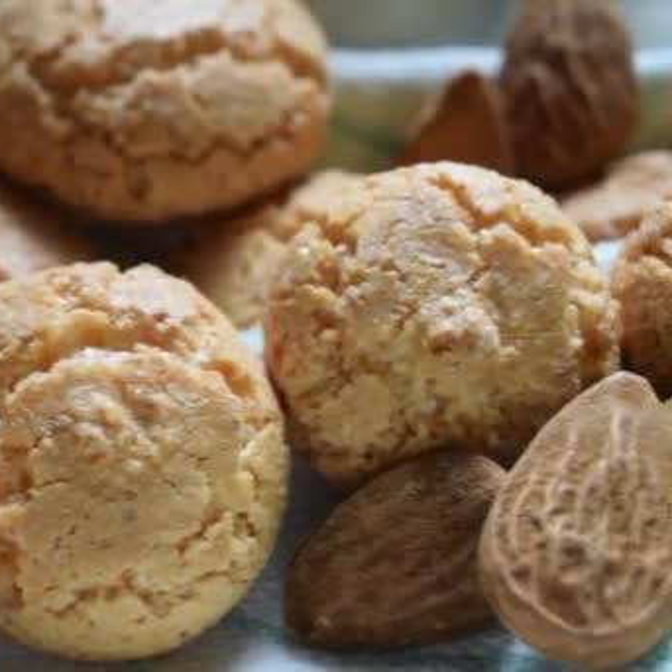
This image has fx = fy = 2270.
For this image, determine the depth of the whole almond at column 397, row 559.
About 22.4 centimetres.
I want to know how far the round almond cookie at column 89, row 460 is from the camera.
About 21.7 centimetres.
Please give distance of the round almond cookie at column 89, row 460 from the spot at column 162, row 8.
About 8.5 centimetres.
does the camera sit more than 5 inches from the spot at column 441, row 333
Yes.
